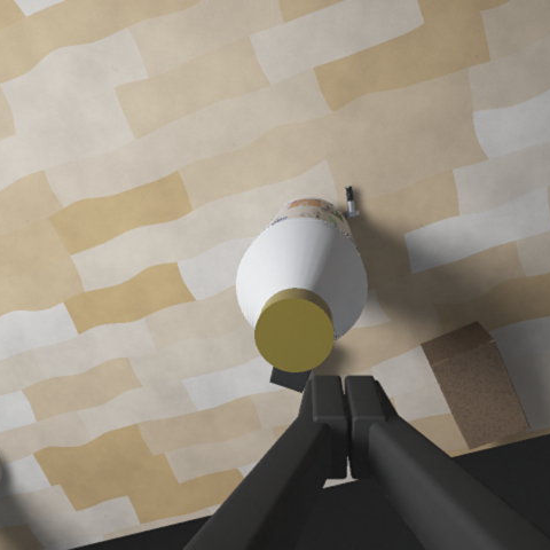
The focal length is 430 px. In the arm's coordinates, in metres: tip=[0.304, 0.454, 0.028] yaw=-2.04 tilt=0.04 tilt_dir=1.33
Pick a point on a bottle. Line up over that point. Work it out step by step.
Bottle: pixel (308, 265)
Going straight down, the gripper lands at: (334, 306)
Offset right in the picture ≈ -0.012 m
Offset up in the picture ≈ 0.016 m
Picture right, in the arm's axes = (cos(yaw), sin(yaw)) = (cos(-2.04), sin(-2.04)) = (-0.452, -0.892)
Picture up, in the arm's axes = (-sin(yaw), cos(yaw)) = (0.892, -0.452)
Move = offset right × picture right + offset up × picture up = -0.012 × (-0.452, -0.892) + 0.016 × (0.892, -0.452) = (0.020, 0.003) m
New position = tip + move = (0.304, 0.454) + (0.020, 0.003) = (0.324, 0.457) m
Length of the move = √(0.020² + 0.003²) = 0.02022 m
Lined up before moving (within 0.02 m)? 0.02022 ≥ 0.02, so no
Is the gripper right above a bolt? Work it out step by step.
Bolt: pixel (351, 203)
Going straight down, the gripper lands at: (334, 306)
Offset right in the picture ≈ 0.017 m
Offset up in the picture ≈ 0.026 m
Picture right, in the arm's axes = (cos(yaw), sin(yaw)) = (cos(-2.04), sin(-2.04)) = (-0.452, -0.892)
Picture up, in the arm's axes = (-sin(yaw), cos(yaw)) = (0.892, -0.452)
Move = offset right × picture right + offset up × picture up = 0.017 × (-0.452, -0.892) + 0.026 × (0.892, -0.452) = (0.016, -0.027) m
New position = tip + move = (0.304, 0.454) + (0.016, -0.027) = (0.320, 0.427) m
Length of the move = √(0.016² + (-0.027)²) = 0.031 m
Lined up (within 0.02 m)? 0.031 ≥ 0.02, so no
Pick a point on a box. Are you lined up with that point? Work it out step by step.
Box: pixel (476, 385)
Going straight down, the gripper lands at: (334, 306)
Offset right in the picture ≈ 0.115 m
Offset up in the picture ≈ -0.111 m
Picture right, in the arm's axes = (cos(yaw), sin(yaw)) = (cos(-2.04), sin(-2.04)) = (-0.452, -0.892)
Picture up, in the arm's axes = (-sin(yaw), cos(yaw)) = (0.892, -0.452)
Move = offset right × picture right + offset up × picture up = 0.115 × (-0.452, -0.892) + (-0.111) × (0.892, -0.452) = (-0.151, -0.052) m
New position = tip + move = (0.304, 0.454) + (-0.151, -0.052) = (0.153, 0.402) m
Length of the move = √((-0.151)² + (-0.052)²) = 0.160 m
Lined up (within 0.02 m)? 0.160 ≥ 0.02, so no
